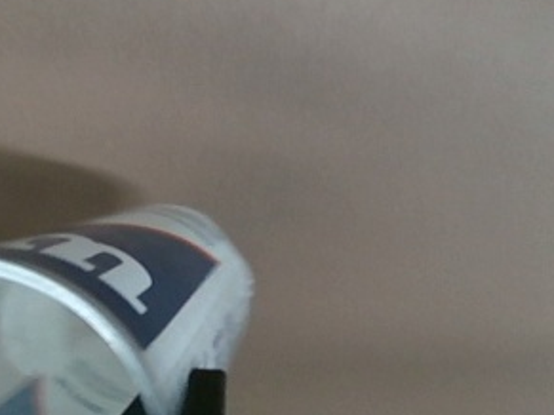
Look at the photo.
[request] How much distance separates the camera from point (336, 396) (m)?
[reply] 0.473 m
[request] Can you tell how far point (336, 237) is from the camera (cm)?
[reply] 42.2 cm
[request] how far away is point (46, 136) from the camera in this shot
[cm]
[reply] 31.6 cm
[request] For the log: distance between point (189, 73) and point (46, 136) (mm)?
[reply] 71 mm
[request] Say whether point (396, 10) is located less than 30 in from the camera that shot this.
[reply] yes
